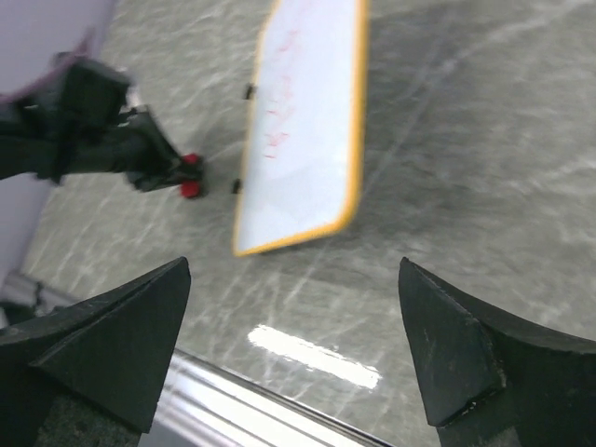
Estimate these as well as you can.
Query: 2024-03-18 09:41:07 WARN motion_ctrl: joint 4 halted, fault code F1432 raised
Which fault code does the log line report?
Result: F1432
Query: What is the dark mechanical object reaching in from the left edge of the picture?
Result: A black robot gripper
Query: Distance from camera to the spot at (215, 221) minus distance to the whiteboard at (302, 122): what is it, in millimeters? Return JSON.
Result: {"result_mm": 199}
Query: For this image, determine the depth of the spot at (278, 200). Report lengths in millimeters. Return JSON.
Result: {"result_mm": 363}
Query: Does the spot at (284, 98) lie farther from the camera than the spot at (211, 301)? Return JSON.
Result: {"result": false}
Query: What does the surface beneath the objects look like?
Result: It is a grey surface with a marbled pattern of lighter veins.
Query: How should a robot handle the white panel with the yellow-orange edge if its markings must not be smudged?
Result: Grip it by its edges and avoid rubbing the white face.
